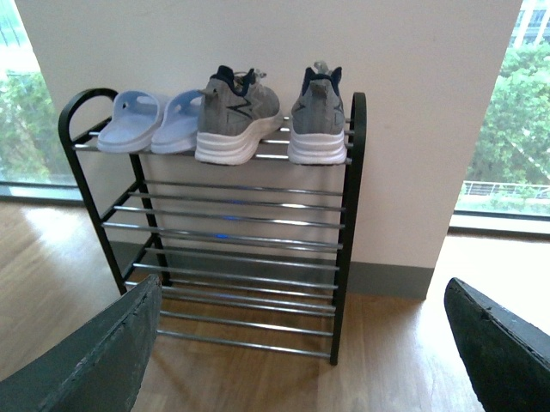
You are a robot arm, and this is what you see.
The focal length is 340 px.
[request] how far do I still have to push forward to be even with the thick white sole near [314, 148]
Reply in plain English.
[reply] Along the tool axis, the thick white sole near [314, 148] sits beyond the tool tip by 38.0cm.
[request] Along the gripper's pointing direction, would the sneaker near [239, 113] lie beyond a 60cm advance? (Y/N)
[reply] N.
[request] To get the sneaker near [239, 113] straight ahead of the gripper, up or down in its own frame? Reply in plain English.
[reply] For pointing at the sneaker near [239, 113], the required vertical shift in the tool frame is down.
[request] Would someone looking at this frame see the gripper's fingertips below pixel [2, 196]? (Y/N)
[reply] Y.
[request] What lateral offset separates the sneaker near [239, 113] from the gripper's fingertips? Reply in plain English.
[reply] Seen from the wrist camera, the sneaker near [239, 113] is offset from the fingertips by 6.0cm left.
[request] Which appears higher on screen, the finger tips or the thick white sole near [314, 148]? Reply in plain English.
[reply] In the shot, the thick white sole near [314, 148] appears higher than the finger tips.
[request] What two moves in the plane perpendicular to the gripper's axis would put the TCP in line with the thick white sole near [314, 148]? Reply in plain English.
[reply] The alignment correction needed for the thick white sole near [314, 148] in gripper coordinates is 4.5cm right and 9.4cm down.
